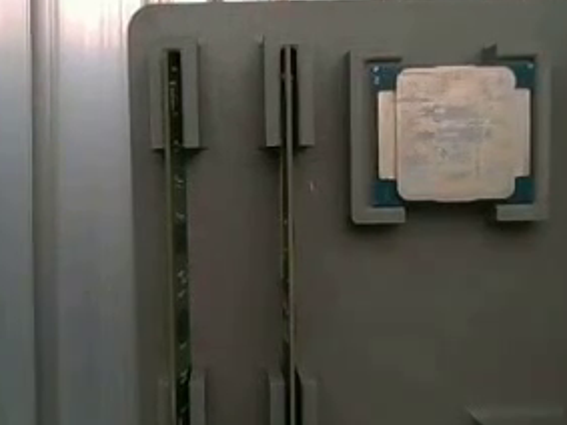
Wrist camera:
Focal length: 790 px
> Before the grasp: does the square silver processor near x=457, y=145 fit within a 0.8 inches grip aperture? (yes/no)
No
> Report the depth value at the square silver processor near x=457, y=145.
10.0 inches
